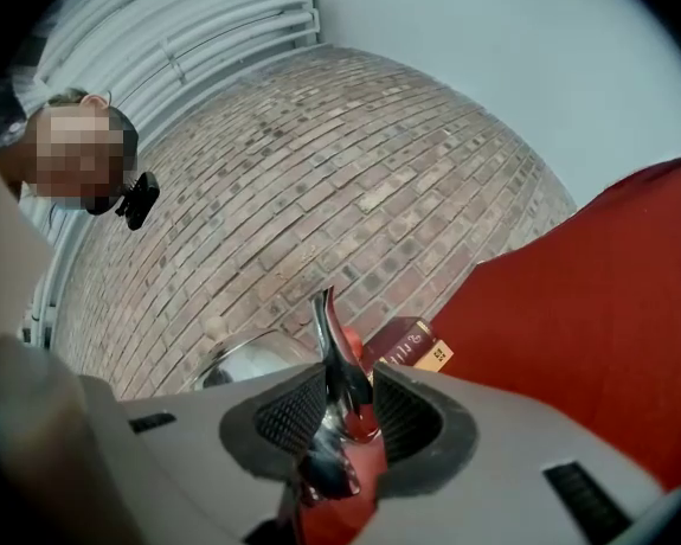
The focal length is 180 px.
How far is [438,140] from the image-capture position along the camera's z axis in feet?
1.741

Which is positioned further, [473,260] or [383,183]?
[383,183]

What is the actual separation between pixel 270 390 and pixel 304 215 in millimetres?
466

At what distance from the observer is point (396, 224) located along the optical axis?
45.9 centimetres

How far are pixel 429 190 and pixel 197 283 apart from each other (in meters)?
0.743

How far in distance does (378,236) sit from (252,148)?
0.563 meters

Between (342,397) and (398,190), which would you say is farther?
(398,190)

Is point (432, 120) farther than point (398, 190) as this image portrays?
Yes

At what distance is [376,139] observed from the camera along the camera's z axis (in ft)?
1.749

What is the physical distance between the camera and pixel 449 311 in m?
0.357

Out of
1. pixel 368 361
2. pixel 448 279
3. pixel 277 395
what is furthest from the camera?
pixel 448 279

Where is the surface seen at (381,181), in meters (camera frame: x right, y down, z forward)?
(0.121, -0.269, 0.491)

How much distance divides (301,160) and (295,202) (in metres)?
0.163

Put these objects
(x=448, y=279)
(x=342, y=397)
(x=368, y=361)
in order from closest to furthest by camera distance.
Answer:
(x=342, y=397) → (x=368, y=361) → (x=448, y=279)

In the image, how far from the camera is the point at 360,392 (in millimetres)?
97

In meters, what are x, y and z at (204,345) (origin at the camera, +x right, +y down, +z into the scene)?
(-0.380, 0.198, 0.410)

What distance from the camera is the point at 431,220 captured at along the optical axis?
0.457 m

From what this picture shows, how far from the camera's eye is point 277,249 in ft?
1.508

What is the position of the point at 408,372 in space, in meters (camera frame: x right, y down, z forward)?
(0.037, 0.056, 0.088)

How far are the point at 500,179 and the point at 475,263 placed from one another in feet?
1.315

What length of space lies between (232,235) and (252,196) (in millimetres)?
135

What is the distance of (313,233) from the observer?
46.4cm

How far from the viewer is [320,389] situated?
0.318 ft
